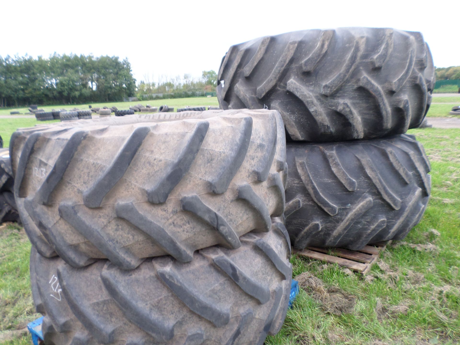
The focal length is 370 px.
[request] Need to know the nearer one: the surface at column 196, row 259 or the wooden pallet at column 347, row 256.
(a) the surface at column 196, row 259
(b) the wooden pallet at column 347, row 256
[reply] a
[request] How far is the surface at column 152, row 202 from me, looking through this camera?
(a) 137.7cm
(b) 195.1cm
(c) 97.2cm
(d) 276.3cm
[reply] a
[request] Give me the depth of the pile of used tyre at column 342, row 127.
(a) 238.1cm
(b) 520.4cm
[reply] a
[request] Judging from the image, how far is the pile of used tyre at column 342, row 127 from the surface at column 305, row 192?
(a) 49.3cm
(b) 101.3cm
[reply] a
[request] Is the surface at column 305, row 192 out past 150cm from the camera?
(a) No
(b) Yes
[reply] b
